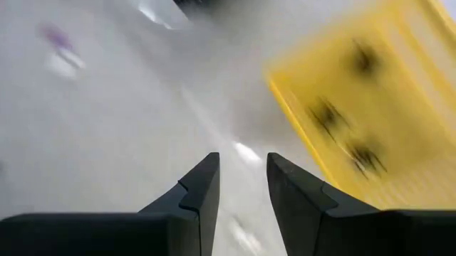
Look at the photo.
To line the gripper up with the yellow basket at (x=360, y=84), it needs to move 10.7 centimeters right.
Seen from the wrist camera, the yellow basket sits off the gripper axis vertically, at 1.9 centimeters up.
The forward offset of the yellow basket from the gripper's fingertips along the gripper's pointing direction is 10.9 centimeters.
